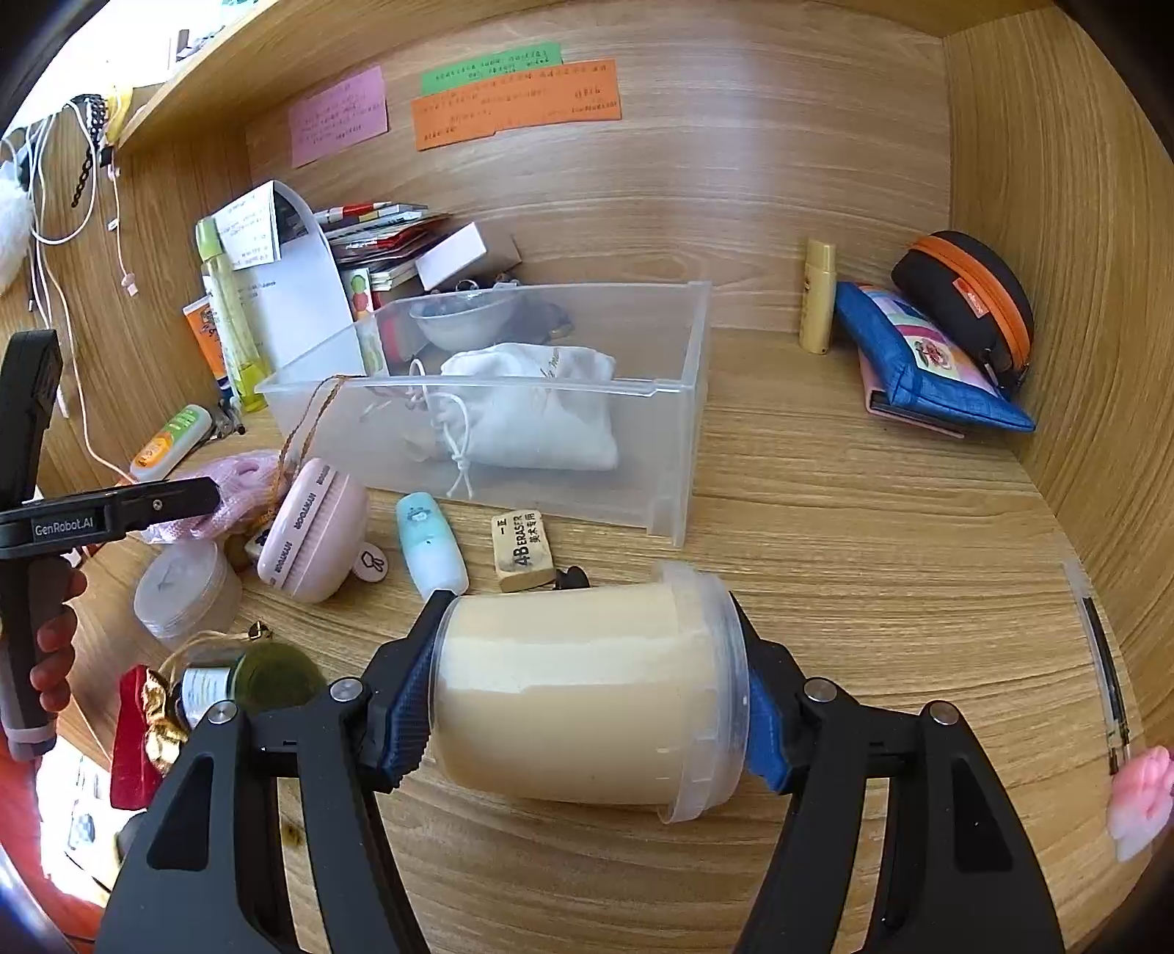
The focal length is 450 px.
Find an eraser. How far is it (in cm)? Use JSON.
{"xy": [522, 540], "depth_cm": 19.5}
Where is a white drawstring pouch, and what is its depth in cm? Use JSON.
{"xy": [536, 419], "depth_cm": 17.9}
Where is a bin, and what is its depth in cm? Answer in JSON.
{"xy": [588, 456], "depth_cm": 18.4}
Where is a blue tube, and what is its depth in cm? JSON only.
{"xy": [434, 544], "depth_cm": 19.3}
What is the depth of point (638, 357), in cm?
31.2
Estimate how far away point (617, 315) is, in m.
0.296
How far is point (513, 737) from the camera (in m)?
0.082
